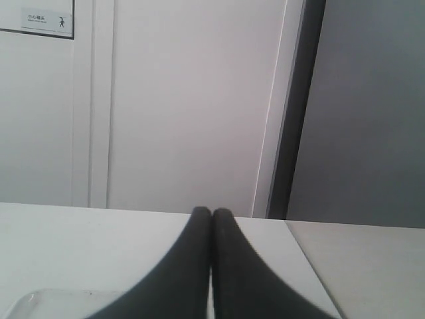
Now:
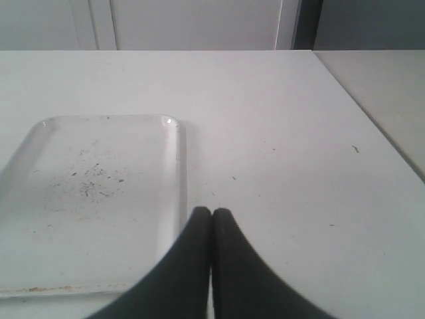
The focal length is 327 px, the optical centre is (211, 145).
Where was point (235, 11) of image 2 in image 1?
[217, 168]
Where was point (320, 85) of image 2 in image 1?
[290, 260]
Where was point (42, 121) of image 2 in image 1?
[28, 295]
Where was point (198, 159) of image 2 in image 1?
out of view
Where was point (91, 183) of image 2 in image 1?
out of view
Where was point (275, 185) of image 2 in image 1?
out of view
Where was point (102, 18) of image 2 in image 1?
[97, 166]
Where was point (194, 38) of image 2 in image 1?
[179, 188]
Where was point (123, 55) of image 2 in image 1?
[113, 215]
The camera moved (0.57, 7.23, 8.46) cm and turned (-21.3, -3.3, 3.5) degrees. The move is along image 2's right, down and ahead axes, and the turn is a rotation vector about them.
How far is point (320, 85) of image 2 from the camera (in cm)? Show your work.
Same point in image 1: (290, 260)
Lens distortion: small
With the camera's turn undone = (290, 260) rotated by (21.3, 3.3, -3.5) degrees = (309, 129)
Shift in y = 129 − 85 = 44 px
Pixels from centre = 129 − 145 = -16 px
Depth = (focal length × move down − pixels from centre × move ahead) / shift = (327 × 7.23 − (-16) × 8.46) / 44 = (2364.21 − (-135.36)) / 44 = 2499.57 / 44 = 56.8 cm
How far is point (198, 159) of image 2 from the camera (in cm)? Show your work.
Same point in image 1: out of view, so can't triangulate
Depth ≈ 40.3 cm
